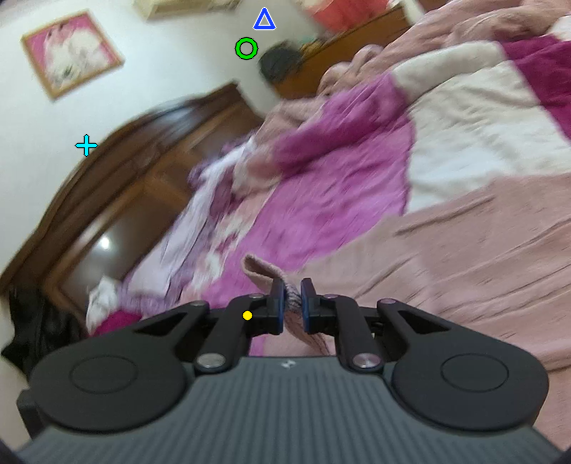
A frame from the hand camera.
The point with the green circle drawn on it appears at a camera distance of 2.187 m.
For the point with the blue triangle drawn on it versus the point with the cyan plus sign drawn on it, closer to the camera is the point with the cyan plus sign drawn on it.
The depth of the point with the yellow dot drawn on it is 0.084 m.
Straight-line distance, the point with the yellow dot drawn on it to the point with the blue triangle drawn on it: 2.930 m.
